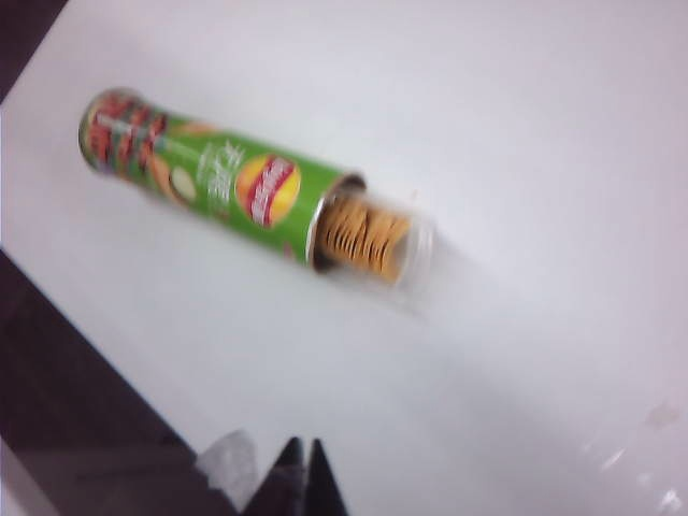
Distance from camera to the container @ (403, 253): does it exceed 10 centimetres?
yes
Depth estimate for the tub @ (216, 183), please. Don't use digits.
thirty-one centimetres
Depth reading at the surface at (552, 273)? Don't use digits.
thirty-one centimetres
What's the camera's distance to the surface at (414, 497)? Don't use digits.
thirty centimetres
